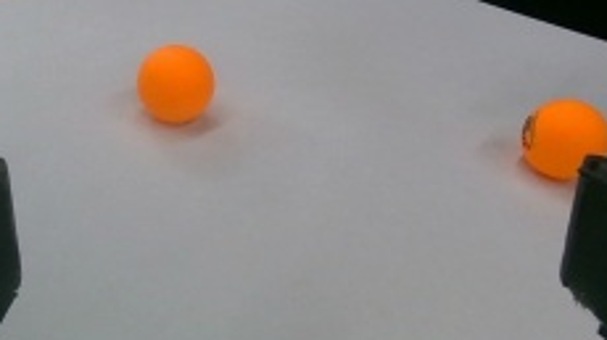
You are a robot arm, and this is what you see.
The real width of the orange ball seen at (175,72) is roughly 3.8 centimeters.
